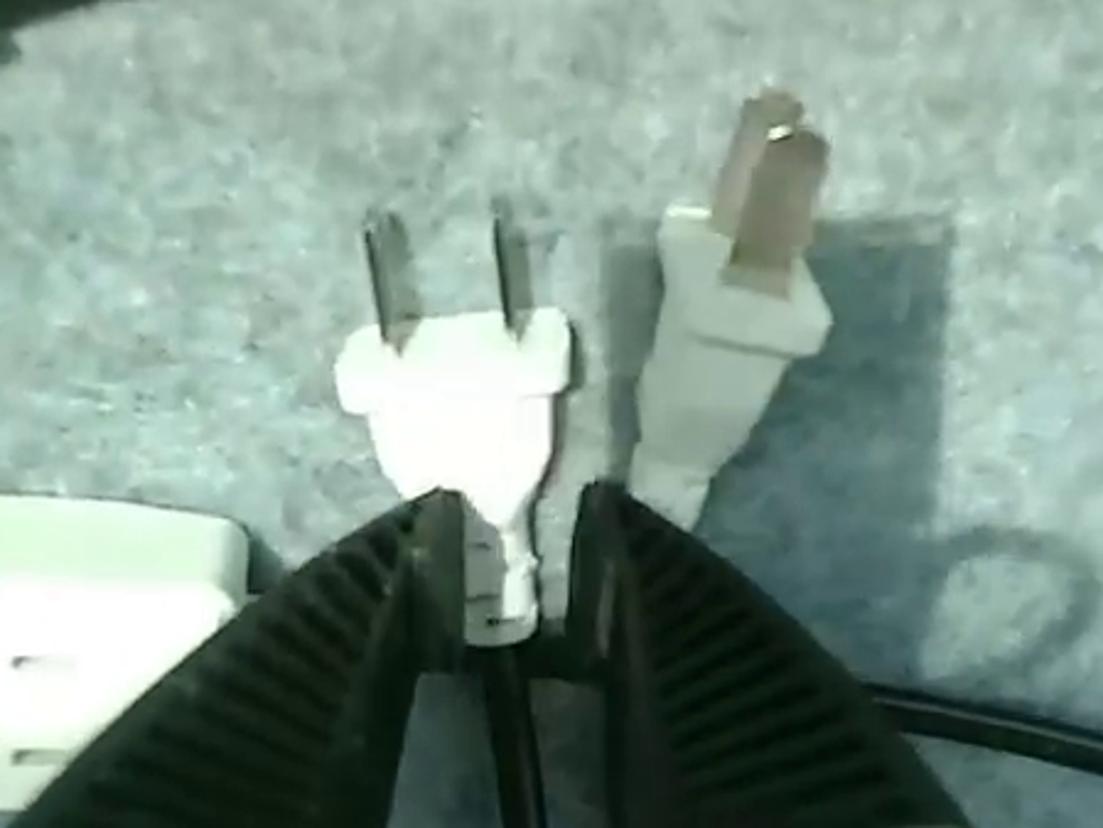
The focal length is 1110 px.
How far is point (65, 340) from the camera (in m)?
0.126
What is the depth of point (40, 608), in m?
0.114
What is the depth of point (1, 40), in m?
0.114
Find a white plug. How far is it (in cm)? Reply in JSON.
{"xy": [463, 399], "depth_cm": 12.3}
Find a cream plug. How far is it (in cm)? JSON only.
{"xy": [730, 313], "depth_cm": 11.4}
